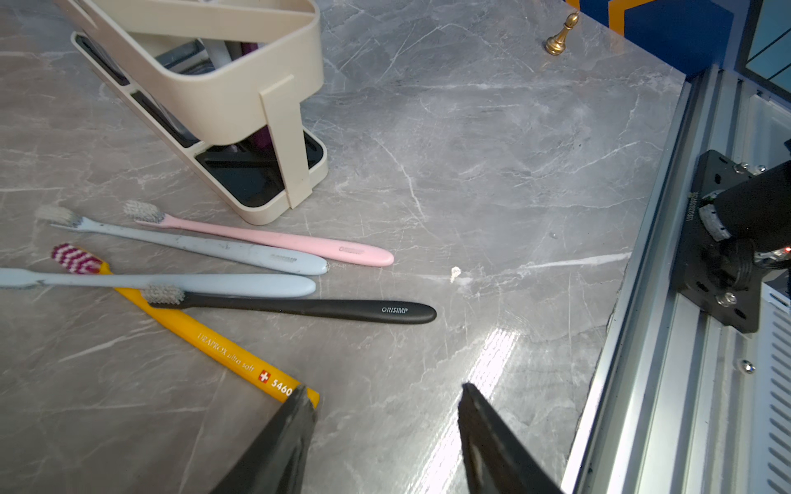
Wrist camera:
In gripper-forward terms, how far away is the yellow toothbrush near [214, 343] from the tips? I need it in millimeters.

About 61 mm.

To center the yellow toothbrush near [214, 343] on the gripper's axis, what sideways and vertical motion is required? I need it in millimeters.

Left by 104 mm, down by 38 mm.

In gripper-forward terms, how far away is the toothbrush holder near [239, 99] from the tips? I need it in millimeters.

About 77 mm.

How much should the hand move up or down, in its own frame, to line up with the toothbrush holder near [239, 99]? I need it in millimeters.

Up by 85 mm.

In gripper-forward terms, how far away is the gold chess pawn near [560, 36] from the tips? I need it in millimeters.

About 359 mm.

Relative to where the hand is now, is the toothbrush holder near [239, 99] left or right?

Left.

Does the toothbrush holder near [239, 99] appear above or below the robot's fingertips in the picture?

Above.

